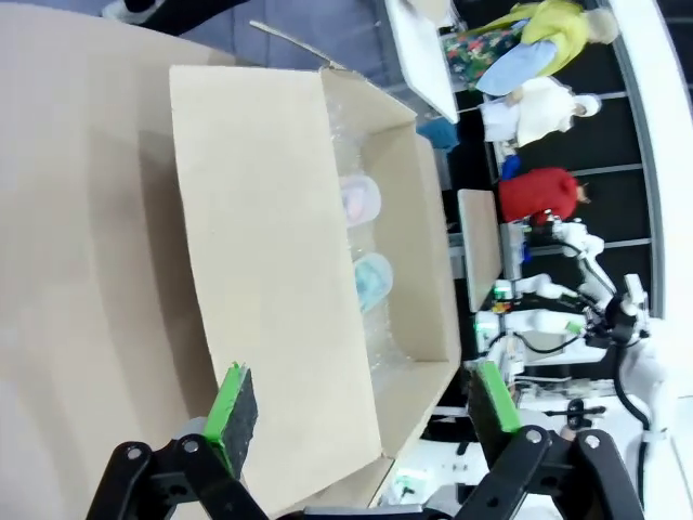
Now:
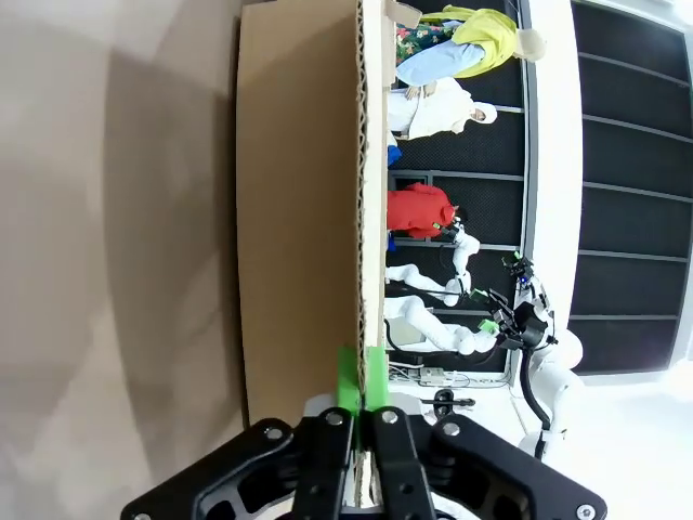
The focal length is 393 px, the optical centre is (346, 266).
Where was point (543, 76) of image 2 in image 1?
[636, 54]
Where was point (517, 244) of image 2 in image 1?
[648, 236]
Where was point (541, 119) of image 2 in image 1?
[646, 99]
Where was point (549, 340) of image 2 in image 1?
[642, 335]
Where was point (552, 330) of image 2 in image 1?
[644, 324]
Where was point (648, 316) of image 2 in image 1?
out of view
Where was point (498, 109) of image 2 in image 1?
[602, 98]
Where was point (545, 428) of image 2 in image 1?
[645, 428]
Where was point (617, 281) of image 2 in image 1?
out of view
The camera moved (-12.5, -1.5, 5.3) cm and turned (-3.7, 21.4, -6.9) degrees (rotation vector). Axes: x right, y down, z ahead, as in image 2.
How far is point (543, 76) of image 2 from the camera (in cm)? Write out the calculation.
In image 1: (636, 54)
Lens distortion: too large to triangulate
Depth by eye: about 378.1 cm
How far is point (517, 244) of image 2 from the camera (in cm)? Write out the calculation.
In image 1: (648, 236)
Lens distortion: too large to triangulate
Depth by eye: about 429.9 cm
